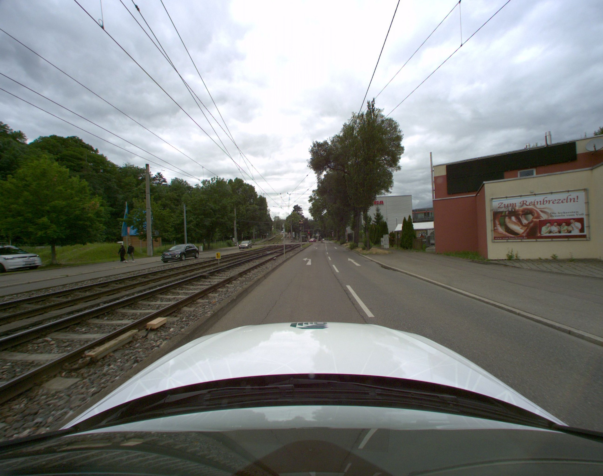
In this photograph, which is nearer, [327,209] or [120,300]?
[120,300]

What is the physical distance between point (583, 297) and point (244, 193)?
251 ft

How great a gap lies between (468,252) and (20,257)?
29802mm

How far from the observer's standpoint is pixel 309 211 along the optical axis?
69.5 meters

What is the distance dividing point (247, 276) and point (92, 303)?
5017mm

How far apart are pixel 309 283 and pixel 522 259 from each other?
421 inches

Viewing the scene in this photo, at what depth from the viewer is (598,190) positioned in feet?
30.1

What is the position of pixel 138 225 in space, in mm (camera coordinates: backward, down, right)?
(-27702, -1356, -20542)

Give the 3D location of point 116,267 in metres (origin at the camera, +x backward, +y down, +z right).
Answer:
(-18.65, 2.51, -15.66)

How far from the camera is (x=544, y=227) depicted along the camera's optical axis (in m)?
10.3

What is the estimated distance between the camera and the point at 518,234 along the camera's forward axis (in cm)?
1082

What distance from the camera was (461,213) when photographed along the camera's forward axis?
612 inches

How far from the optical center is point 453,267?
10.2 metres

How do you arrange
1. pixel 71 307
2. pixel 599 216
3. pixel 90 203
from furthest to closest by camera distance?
pixel 90 203 → pixel 599 216 → pixel 71 307

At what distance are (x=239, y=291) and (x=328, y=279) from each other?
357 cm

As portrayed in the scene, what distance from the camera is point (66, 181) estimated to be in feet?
59.0

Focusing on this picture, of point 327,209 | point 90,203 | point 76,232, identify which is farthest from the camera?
point 327,209

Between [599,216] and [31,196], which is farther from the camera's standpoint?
[31,196]

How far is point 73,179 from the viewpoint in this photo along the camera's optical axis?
19934mm

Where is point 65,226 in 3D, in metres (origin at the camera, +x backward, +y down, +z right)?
(-17.08, -0.75, -18.23)

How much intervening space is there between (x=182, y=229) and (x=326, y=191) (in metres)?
26.1

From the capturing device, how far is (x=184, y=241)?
36.8 metres

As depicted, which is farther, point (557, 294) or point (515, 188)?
point (515, 188)
